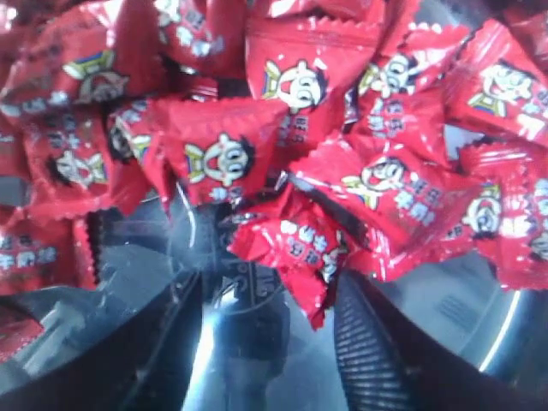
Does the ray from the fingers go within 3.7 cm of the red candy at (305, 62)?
No.
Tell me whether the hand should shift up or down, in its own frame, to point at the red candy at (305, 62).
Up.
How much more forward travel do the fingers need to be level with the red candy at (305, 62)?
Approx. 6 mm.
